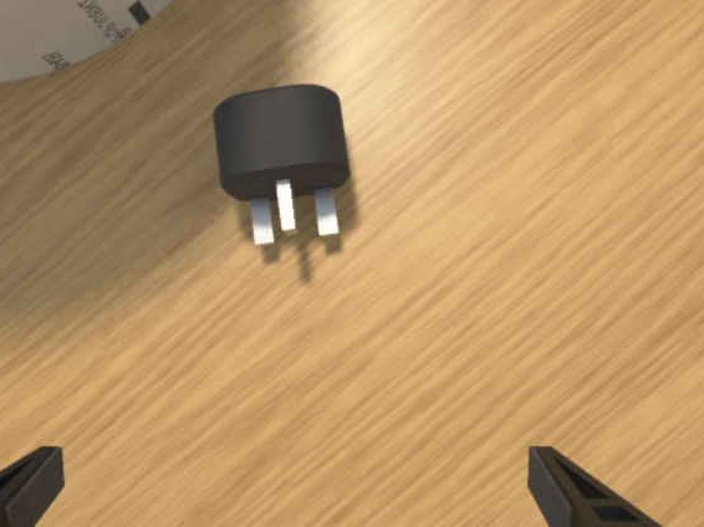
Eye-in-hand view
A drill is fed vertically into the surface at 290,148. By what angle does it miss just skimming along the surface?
Approximately 90 deg
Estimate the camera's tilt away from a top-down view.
Approximately 7 deg
